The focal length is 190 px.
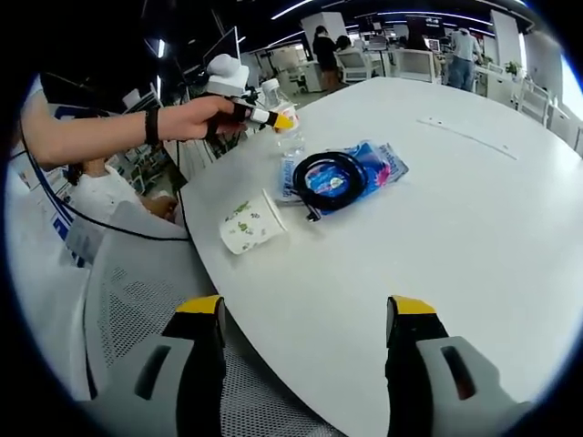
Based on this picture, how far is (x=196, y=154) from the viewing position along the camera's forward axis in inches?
63.37

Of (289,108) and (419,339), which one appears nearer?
(419,339)

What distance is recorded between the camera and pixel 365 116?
474 mm

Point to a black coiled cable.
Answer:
(323, 177)

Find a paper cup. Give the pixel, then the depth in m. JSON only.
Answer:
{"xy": [246, 228], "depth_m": 0.235}

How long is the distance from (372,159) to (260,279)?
236 millimetres

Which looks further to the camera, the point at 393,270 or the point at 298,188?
the point at 298,188

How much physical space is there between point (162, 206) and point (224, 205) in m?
0.541

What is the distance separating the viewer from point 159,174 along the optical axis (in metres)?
3.263

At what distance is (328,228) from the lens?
0.255m

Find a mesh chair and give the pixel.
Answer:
(137, 309)

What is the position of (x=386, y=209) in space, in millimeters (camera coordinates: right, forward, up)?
(120, 246, 5)

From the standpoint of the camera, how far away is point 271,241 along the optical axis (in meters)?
0.270

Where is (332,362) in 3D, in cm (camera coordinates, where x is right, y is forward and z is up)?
(3.1, 14.2, -14.4)

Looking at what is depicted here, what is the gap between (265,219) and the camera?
0.767 feet

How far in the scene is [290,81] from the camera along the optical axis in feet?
13.138

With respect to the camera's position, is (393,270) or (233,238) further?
(233,238)

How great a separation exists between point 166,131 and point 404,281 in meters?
0.373

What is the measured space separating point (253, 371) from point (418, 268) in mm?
218

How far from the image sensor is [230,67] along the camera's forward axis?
0.734 feet
